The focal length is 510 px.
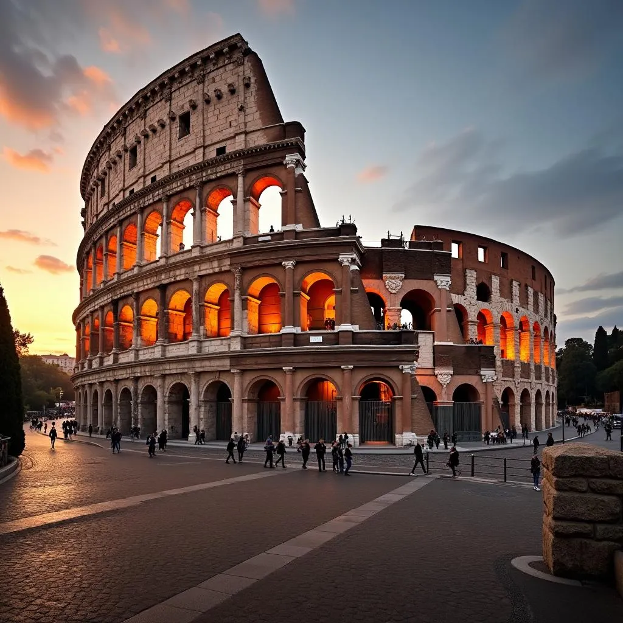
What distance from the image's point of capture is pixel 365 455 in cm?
2586

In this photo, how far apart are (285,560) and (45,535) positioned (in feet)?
16.7

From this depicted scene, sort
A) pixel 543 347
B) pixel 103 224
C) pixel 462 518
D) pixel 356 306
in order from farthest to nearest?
pixel 543 347 → pixel 103 224 → pixel 356 306 → pixel 462 518

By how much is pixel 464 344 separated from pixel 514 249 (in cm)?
1454

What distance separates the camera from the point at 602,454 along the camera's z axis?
278 inches

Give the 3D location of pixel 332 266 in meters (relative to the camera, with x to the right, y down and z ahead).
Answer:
(1.25, -2.70, 30.25)

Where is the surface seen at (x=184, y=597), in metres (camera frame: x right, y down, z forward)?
(-1.67, 3.77, 6.69)

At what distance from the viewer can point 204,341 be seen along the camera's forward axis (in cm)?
3322

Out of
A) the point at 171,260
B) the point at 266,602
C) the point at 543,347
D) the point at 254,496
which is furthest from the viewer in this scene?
the point at 543,347

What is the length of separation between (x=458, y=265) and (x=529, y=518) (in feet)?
103

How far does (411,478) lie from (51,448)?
2312cm

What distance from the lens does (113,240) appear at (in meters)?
43.6

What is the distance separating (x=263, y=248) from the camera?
31078 mm

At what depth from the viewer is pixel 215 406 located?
33.6 m

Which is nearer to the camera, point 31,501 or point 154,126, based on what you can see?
point 31,501

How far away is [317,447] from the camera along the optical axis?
68.7 feet

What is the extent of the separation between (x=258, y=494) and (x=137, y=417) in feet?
85.0

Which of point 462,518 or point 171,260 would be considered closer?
point 462,518

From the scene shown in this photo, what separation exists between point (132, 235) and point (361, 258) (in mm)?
19979

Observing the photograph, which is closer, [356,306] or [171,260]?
[356,306]

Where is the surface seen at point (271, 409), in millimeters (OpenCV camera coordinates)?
(-2455, 6054, 31312)

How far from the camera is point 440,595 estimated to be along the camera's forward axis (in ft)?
22.5

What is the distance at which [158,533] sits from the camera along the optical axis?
10.0m
